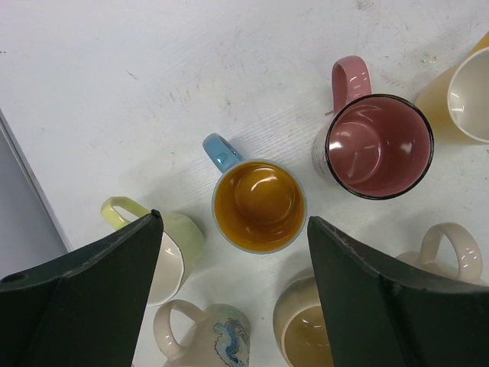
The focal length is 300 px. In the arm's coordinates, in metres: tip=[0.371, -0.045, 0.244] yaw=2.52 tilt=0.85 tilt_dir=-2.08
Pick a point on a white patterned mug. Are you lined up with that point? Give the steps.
White patterned mug: at (218, 343)
Spot straight below the gripper: (264, 193)
Error right in the picture ≈ -0.039 m
Error up in the picture ≈ -0.147 m
Picture right, in the arm's axes = (cos(yaw), sin(yaw)) = (cos(2.52), sin(2.52)) = (-0.813, 0.582)
Picture up, in the arm's axes = (-sin(yaw), cos(yaw)) = (-0.582, -0.813)
Move = error right · picture right + error up · picture up = -0.039 · (-0.813, 0.582) + (-0.147) · (-0.582, -0.813) = (0.117, 0.097) m
New position = tip + move = (0.371, -0.045) + (0.117, 0.097) = (0.488, 0.052) m
Length of the move = √(0.117² + 0.097²) = 0.152 m
Lined up (within 0.02 m)? 0.152 ≥ 0.02, so no
